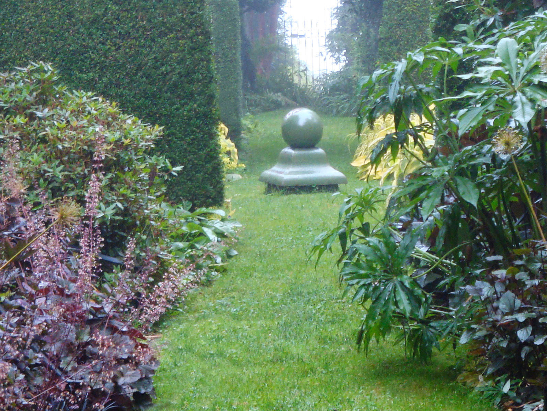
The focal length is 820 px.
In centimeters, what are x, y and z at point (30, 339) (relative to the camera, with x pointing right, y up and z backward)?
(-83, -45, -305)

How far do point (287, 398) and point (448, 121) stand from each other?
1383 millimetres

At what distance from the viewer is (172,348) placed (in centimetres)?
441

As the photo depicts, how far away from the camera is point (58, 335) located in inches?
117

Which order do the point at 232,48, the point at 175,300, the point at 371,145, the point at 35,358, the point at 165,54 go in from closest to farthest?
the point at 35,358
the point at 175,300
the point at 371,145
the point at 165,54
the point at 232,48

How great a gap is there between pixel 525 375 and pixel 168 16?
569cm

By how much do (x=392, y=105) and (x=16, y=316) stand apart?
1.68 metres

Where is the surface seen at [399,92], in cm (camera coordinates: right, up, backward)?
(55, 49, -348)

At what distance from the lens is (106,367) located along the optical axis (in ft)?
10.5

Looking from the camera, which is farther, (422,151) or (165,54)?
(165,54)

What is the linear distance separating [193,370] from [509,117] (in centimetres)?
194

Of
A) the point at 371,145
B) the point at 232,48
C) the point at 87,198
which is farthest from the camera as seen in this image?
the point at 232,48

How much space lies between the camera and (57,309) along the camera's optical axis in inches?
118

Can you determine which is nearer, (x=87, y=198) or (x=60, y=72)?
(x=87, y=198)

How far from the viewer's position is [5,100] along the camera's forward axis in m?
6.00

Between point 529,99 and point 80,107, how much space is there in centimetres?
395

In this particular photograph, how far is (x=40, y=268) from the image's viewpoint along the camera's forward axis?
10.9ft

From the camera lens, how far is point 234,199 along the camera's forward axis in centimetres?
935

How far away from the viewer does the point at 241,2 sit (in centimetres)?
2023

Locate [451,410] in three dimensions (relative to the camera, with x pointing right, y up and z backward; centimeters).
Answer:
(73, -82, -334)

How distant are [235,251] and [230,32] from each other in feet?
24.1

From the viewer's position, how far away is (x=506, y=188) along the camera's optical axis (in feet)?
11.4

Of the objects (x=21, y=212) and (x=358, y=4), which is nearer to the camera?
(x=21, y=212)
